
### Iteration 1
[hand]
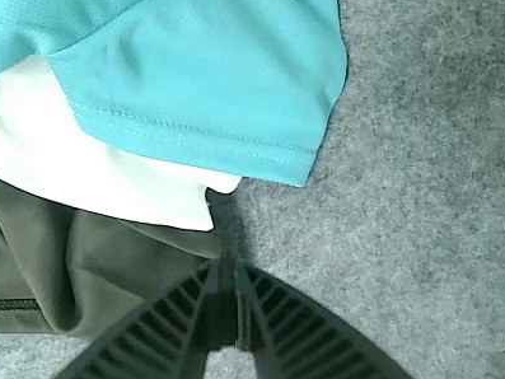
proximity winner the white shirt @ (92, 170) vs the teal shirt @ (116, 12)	The teal shirt

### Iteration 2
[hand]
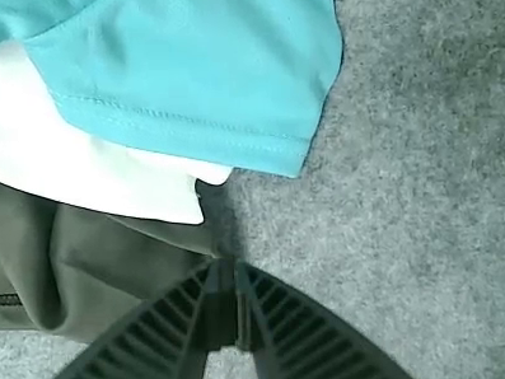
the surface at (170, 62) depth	0.21 m

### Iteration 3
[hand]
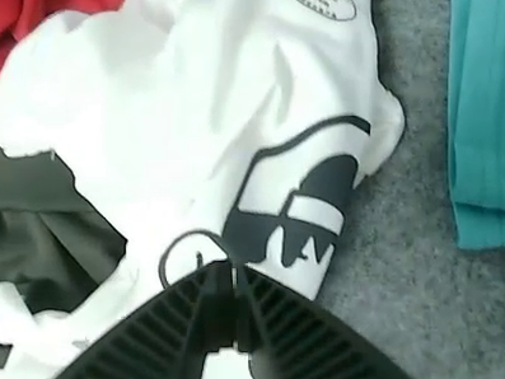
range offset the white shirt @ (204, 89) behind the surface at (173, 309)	0.09 m
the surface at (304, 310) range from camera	0.11 m

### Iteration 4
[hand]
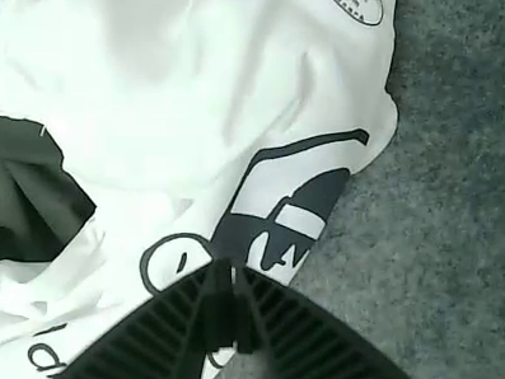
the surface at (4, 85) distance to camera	0.18 m

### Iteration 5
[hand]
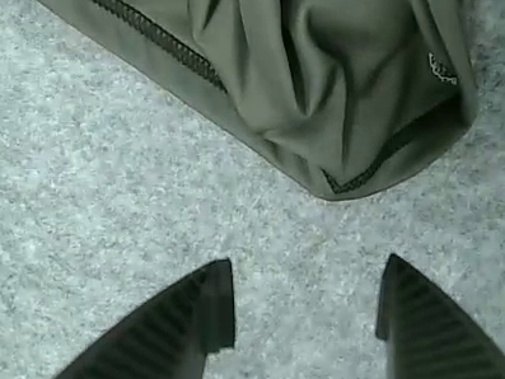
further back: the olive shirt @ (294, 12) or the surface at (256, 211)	The surface at (256, 211)
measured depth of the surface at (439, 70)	0.20 m
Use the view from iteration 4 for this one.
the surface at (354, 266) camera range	0.27 m
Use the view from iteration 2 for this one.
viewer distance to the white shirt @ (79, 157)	0.22 m
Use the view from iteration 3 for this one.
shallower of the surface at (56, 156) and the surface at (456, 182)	The surface at (56, 156)
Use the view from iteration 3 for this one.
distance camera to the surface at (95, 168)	0.20 m
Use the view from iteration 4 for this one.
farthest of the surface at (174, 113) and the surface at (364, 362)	The surface at (174, 113)
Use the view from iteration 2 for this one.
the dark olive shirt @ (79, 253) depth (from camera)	0.23 m
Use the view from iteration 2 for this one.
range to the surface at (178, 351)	0.10 m
